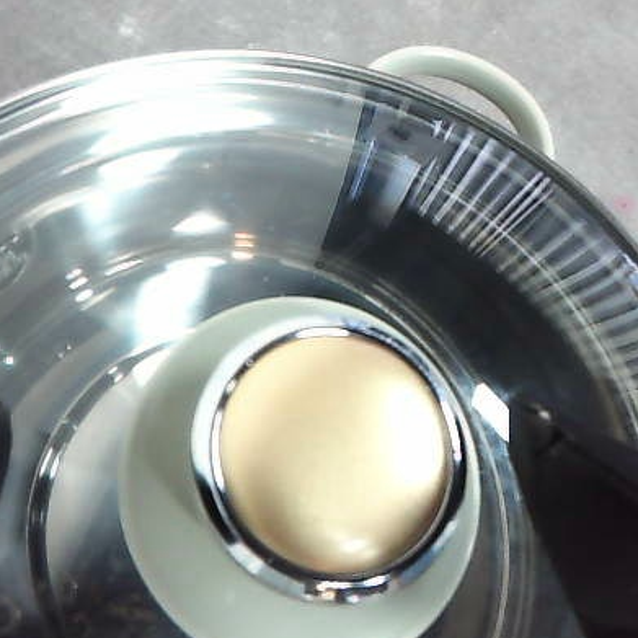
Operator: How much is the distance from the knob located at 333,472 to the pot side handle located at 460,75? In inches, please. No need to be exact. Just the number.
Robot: 7
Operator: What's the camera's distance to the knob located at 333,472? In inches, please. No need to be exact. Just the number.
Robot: 5
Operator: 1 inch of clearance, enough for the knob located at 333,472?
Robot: no
